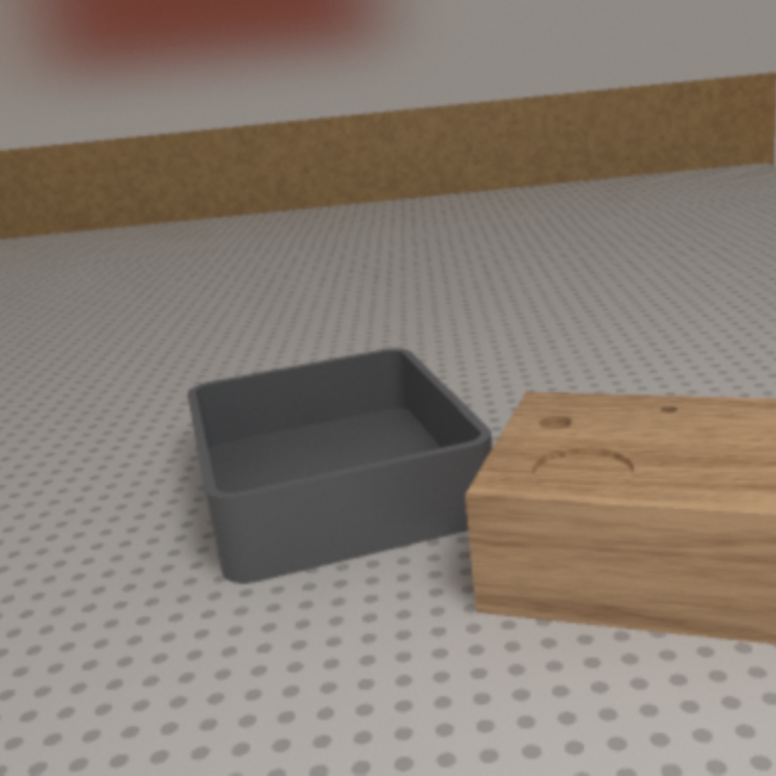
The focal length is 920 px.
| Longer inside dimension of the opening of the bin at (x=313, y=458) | 138 millimetres |
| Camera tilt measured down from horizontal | 20° |
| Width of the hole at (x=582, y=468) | 36 millimetres |
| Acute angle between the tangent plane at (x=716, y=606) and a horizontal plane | 90° |
